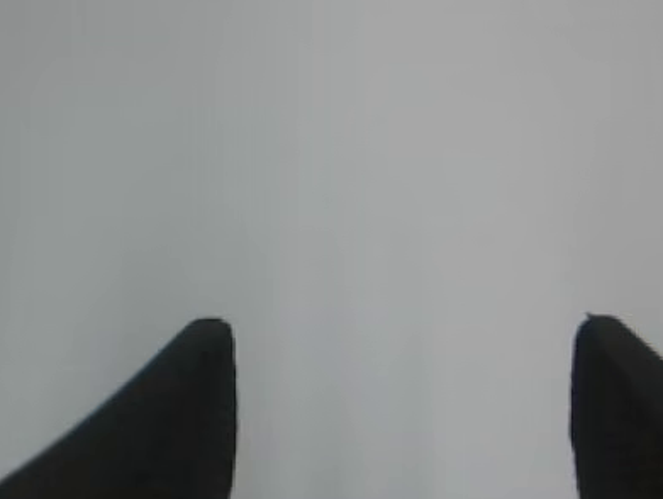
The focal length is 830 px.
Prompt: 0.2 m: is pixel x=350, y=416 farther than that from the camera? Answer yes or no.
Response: yes

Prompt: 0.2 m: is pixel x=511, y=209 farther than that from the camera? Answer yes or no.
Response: yes

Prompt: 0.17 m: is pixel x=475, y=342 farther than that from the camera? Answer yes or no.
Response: yes

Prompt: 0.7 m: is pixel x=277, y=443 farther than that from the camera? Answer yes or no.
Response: no

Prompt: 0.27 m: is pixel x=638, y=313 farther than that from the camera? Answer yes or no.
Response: yes

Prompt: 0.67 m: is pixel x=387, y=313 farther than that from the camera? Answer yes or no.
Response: no

